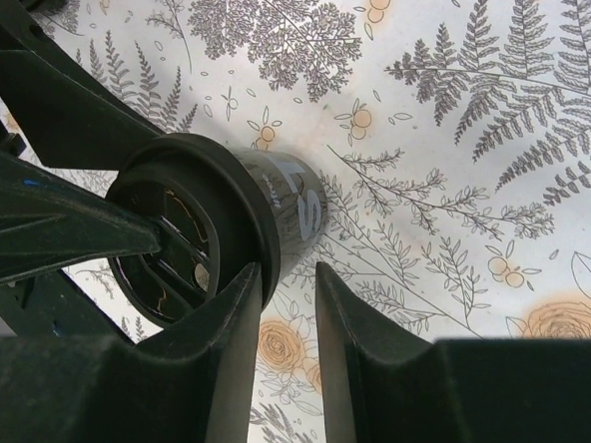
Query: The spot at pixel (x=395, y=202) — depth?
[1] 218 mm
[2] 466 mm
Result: 1
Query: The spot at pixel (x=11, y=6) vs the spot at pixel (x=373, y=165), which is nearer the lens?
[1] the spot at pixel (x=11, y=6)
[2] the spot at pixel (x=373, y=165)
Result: 1
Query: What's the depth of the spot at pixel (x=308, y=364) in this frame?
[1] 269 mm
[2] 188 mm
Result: 1
